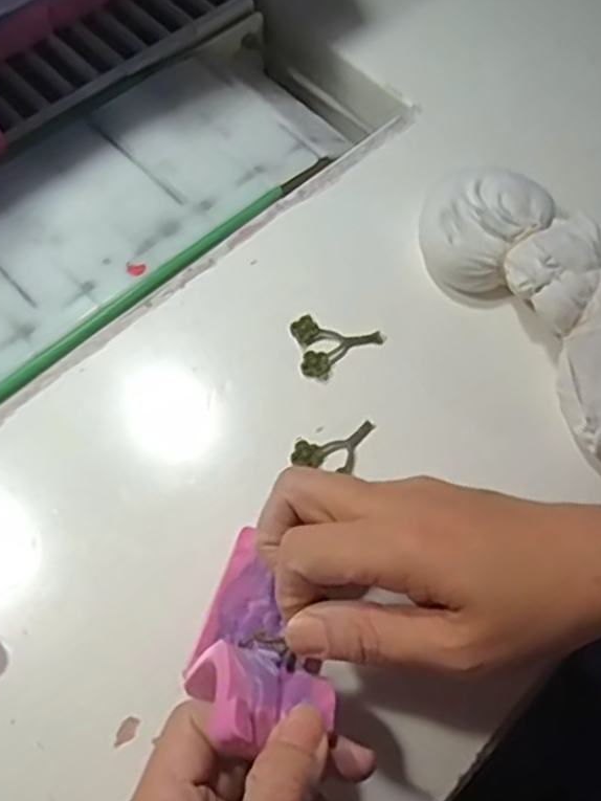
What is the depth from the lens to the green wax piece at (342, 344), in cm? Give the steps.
Edges: (291, 323), (383, 344)
Real span across the view: about 4.8 cm
Span in the image = sqrt((383 - 291)^2 + (344 - 323)^2) = 94 px
Focal length: about 750 px
Depth = focal length * real span / span in the image = 750 * 4.8 / 94 = 38.3 cm
